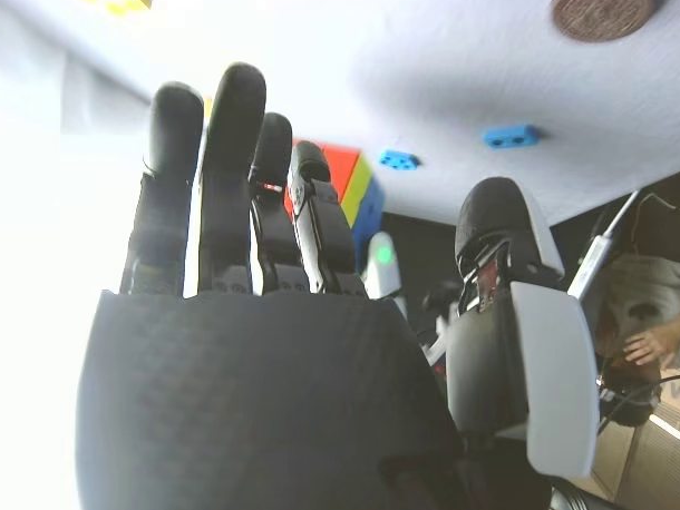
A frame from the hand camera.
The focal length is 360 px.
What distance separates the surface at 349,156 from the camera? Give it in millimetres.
approximately 434mm

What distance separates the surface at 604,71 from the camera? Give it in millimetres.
approximately 212mm

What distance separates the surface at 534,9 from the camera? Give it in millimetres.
approximately 175mm

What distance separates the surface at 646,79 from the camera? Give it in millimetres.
approximately 210mm

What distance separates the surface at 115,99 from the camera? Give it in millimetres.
approximately 348mm

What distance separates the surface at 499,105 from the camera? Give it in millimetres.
approximately 276mm

